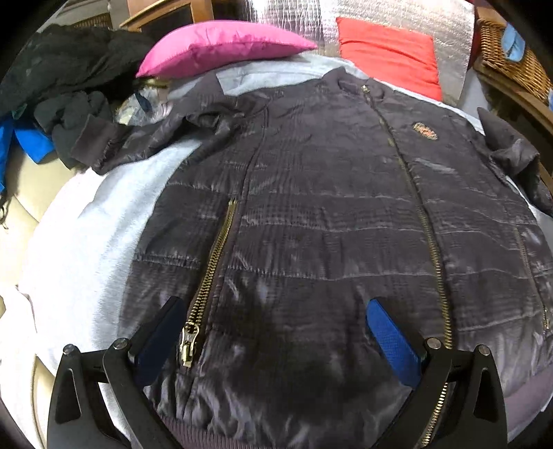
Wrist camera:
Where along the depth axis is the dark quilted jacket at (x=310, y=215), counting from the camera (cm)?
Its depth is about 16.5cm.
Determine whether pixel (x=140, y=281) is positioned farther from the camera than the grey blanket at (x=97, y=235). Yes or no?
no
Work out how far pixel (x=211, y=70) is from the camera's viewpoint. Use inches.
Roughly 15.1in from the viewpoint.
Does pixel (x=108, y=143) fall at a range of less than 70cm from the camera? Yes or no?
yes
